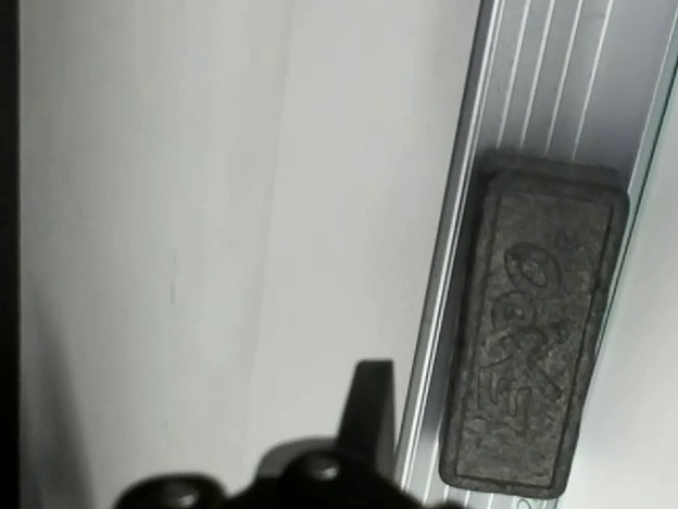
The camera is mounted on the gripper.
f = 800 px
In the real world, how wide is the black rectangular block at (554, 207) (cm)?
4.8 cm.
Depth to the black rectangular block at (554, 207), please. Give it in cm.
26.2 cm.
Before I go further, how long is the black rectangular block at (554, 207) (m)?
0.123 m.
